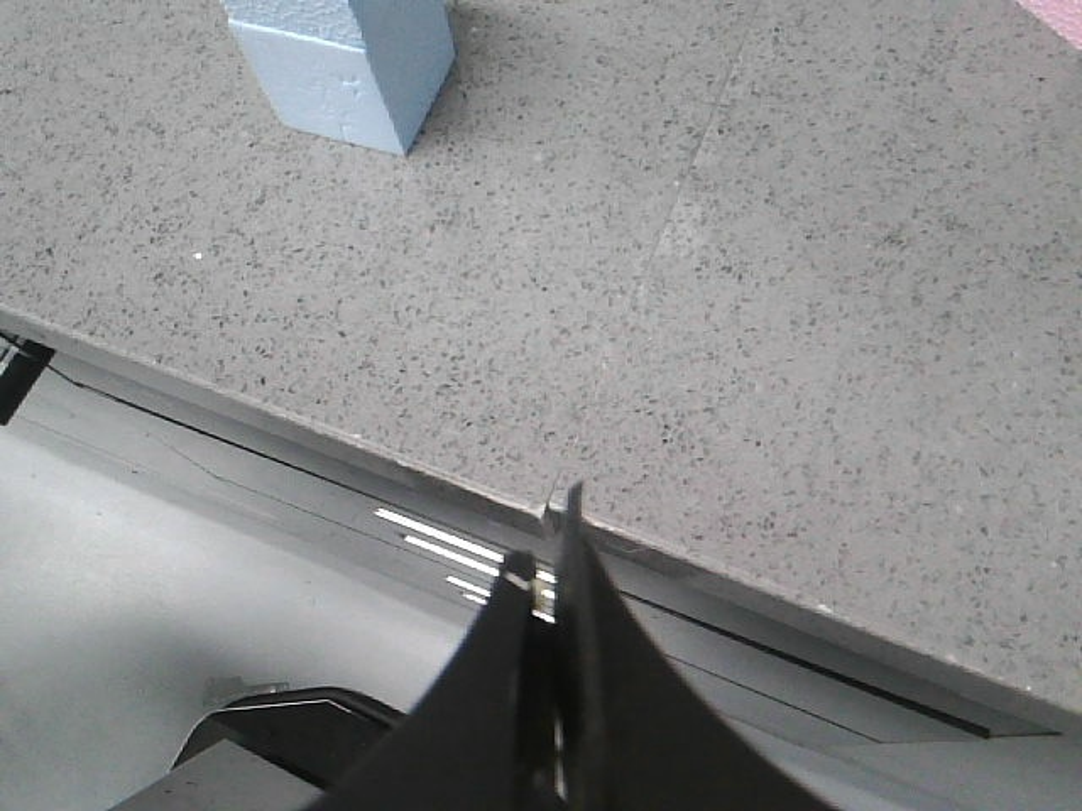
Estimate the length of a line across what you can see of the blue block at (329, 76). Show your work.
True size ≈ 7.8 cm
Edge pixels: (257, 76), (445, 76)
Size in pixels = 445 − 257 = 188 px
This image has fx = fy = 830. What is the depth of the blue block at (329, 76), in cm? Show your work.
Distance = focal length × true size ÷ size in pixels = 830 × 7.8 ÷ 188 = 34.4 cm
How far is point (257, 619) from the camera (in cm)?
95.6
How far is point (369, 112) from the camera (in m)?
0.337
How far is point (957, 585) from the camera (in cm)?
26.8
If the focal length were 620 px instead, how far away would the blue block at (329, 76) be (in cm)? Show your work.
Distance = focal length × true size ÷ size in pixels = 620 × 7.8 ÷ 188 = 25.7 cm
